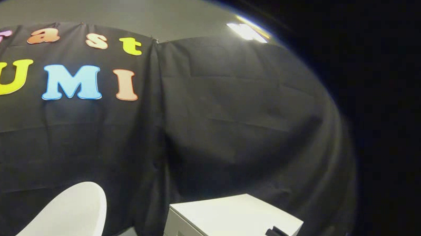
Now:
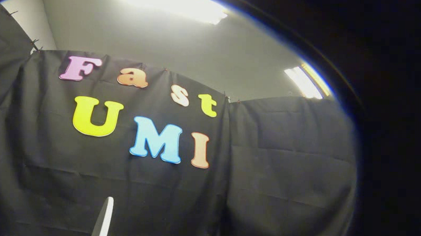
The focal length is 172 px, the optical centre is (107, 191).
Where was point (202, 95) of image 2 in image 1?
[123, 38]
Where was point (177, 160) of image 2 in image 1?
[98, 96]
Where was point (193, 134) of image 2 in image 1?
[115, 71]
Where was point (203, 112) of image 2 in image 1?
[125, 52]
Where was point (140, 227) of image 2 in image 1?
[72, 173]
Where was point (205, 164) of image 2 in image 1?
[133, 97]
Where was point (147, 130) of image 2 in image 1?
[59, 75]
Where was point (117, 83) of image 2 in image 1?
[26, 44]
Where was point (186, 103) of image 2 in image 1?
[104, 46]
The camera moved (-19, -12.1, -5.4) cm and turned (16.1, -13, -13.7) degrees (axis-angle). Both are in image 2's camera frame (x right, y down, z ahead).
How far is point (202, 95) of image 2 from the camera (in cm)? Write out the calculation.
Same point in image 1: (123, 38)
Lens distortion: too large to triangulate
Depth by eye ~ 117.5 cm
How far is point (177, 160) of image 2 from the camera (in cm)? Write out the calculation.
Same point in image 1: (98, 96)
Lens distortion: too large to triangulate
Depth by eye ~ 112.0 cm
